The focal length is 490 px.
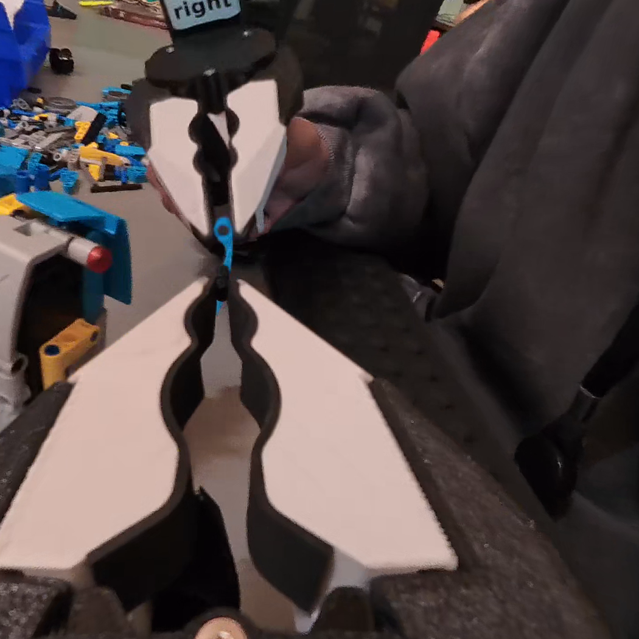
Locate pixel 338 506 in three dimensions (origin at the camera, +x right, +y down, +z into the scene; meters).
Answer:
(0.002, 0.027, 0.072)

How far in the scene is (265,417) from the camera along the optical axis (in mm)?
101

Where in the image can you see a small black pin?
(222, 283)

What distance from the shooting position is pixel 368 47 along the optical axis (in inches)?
54.97

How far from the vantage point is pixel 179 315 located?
0.362 feet

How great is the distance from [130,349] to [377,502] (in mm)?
57

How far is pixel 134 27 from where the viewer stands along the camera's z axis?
101.9 centimetres

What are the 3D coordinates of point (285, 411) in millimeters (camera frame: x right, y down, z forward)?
(-7, 17, 88)

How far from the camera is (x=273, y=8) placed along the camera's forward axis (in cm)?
304.0

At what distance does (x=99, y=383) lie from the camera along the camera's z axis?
0.287 ft

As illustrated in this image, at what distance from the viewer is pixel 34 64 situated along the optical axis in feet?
1.669

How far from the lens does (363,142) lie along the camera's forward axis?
1.322ft
